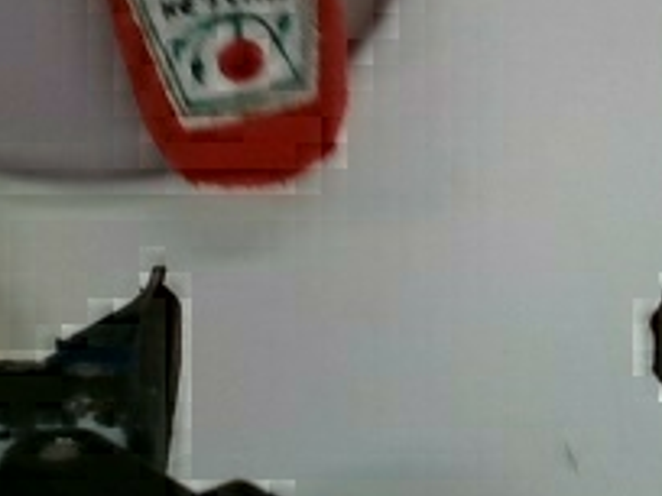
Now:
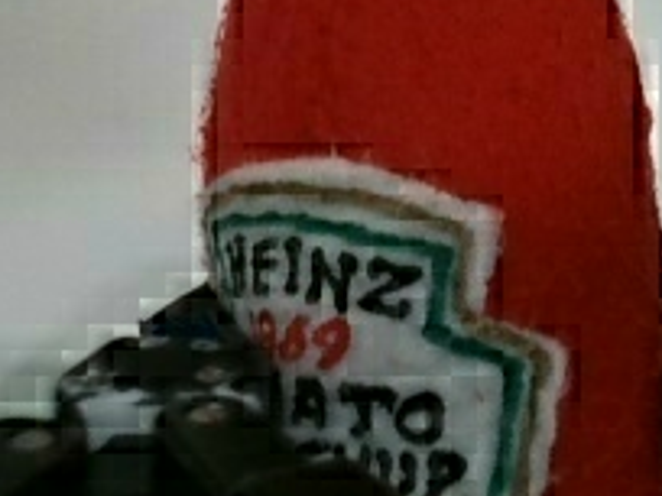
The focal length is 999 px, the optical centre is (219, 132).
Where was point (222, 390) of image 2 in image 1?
on the gripper
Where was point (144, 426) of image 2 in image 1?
on the gripper
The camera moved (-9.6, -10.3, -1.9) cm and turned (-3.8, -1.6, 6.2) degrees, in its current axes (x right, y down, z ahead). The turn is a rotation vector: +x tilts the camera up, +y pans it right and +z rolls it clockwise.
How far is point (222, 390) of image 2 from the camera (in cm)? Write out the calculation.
Same point in image 1: it moves with the camera, so can't triangulate
Depth by eye ≈ 11.6 cm
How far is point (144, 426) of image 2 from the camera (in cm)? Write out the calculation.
Same point in image 1: it moves with the camera, so can't triangulate
Depth by eye ≈ 10.9 cm
